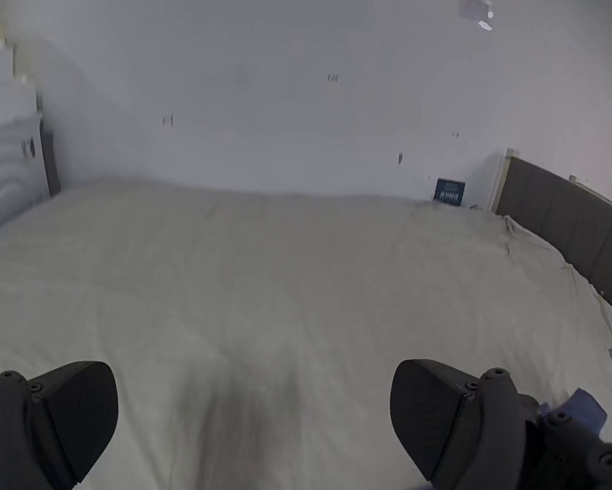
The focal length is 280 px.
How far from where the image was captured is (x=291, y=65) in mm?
888

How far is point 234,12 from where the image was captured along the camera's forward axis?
75.1 centimetres

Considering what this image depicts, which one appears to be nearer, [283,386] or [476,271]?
[283,386]

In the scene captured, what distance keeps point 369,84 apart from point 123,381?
1.167 metres

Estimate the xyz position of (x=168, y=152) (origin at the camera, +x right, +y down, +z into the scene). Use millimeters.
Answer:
(-551, -380, 982)

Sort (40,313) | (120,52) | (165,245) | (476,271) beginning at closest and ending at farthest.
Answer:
(40,313), (165,245), (476,271), (120,52)

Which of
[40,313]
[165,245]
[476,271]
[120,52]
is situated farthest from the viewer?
[120,52]

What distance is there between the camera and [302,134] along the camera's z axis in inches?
40.29

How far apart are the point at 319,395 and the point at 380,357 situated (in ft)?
0.410

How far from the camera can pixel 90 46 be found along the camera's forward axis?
68.8cm

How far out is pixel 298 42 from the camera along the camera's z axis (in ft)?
2.772

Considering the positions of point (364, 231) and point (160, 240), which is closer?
point (160, 240)

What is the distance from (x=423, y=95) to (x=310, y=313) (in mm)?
1026

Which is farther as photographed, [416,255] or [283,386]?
[416,255]

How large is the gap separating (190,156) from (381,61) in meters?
0.860

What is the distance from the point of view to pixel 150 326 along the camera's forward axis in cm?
38.4

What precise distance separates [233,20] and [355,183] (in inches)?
32.17

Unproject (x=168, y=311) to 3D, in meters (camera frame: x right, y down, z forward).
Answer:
(-0.230, 0.118, 0.422)

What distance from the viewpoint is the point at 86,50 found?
27.25 inches

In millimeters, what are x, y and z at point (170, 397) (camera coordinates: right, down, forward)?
(-167, 203, 295)

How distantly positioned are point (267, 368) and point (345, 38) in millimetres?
1092

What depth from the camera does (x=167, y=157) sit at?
991 mm

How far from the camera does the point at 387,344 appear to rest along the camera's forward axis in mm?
444
